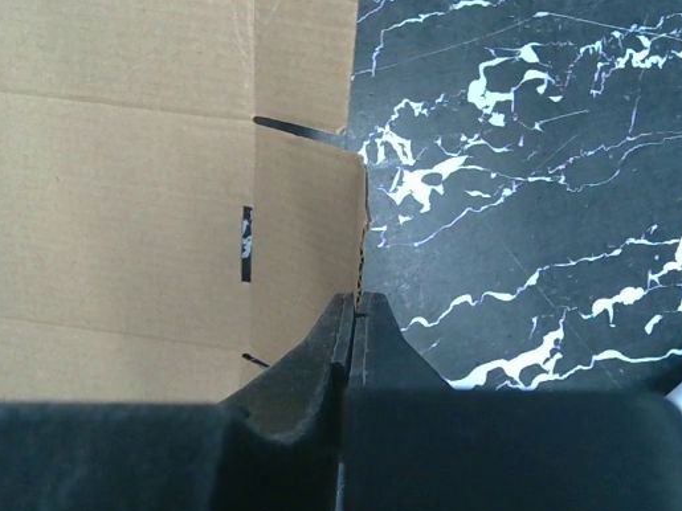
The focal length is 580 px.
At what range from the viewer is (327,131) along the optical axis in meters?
0.19

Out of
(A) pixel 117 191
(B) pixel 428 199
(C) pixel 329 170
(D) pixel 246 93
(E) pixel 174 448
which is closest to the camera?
(E) pixel 174 448

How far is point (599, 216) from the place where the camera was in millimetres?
270

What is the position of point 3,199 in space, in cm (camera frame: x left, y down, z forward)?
(12.7, -2.2, 22.6)

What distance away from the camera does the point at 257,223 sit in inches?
8.20

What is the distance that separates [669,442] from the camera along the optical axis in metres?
0.03

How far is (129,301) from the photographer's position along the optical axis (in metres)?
0.23

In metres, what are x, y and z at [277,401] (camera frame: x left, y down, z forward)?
(0.008, 0.020, 0.079)

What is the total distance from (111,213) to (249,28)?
8.7cm

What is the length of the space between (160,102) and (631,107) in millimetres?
213

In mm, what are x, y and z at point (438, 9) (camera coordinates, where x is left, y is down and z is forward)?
(-45, -112, 255)

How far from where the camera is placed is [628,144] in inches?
10.51

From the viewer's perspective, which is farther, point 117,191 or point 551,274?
point 551,274

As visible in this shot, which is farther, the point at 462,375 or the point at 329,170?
the point at 462,375

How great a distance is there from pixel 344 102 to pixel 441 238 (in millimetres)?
103

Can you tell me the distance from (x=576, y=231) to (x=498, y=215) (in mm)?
40

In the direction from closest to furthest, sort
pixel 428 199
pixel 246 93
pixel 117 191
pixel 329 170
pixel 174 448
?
pixel 174 448
pixel 329 170
pixel 246 93
pixel 117 191
pixel 428 199

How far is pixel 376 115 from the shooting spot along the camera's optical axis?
0.847ft

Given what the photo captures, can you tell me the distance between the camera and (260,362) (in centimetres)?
22.6

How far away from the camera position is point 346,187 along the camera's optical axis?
17.1 centimetres

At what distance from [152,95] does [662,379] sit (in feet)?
0.89

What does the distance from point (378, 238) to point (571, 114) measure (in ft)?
0.36

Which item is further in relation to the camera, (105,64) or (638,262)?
(638,262)
